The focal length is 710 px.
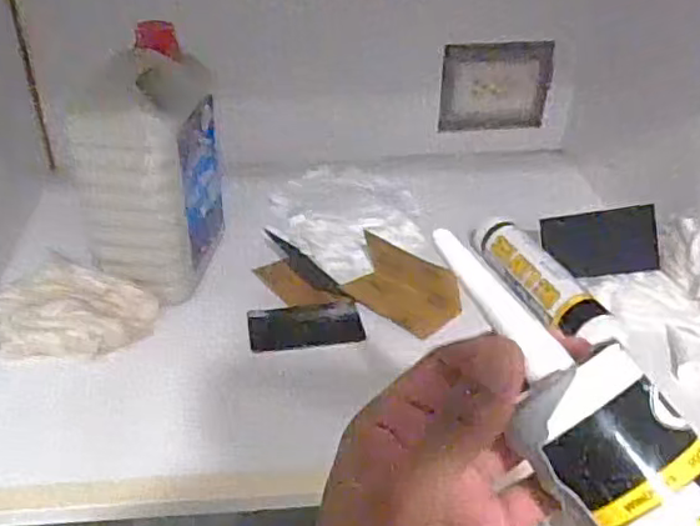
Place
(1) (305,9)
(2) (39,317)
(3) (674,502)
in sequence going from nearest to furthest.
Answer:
(3) (674,502) → (2) (39,317) → (1) (305,9)

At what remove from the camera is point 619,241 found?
78.5 cm

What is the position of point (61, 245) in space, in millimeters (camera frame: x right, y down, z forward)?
(-346, -21, 837)

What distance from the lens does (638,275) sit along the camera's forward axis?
0.785m

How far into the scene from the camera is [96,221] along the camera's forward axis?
0.701 meters

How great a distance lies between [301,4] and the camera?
38.30 inches

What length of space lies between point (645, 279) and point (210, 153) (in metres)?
0.490

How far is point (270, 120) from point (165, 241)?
364 mm

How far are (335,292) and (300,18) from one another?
0.417 meters

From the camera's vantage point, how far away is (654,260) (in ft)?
2.556

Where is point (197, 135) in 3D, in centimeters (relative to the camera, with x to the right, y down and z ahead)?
(-15.8, -13.0, 74.0)

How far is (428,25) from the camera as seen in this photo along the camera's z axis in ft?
3.321

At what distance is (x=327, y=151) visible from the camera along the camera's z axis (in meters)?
1.060

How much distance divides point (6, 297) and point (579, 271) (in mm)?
626

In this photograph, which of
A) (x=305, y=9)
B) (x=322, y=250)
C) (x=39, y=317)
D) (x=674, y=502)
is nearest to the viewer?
(x=674, y=502)

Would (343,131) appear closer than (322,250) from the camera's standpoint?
No

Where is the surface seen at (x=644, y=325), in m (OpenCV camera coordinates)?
(0.299, 0.065, 0.742)

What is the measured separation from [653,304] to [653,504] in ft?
1.894

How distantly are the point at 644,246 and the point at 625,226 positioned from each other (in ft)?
0.094

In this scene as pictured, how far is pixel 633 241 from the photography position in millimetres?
781

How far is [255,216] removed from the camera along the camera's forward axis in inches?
34.74

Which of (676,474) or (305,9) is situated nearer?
(676,474)
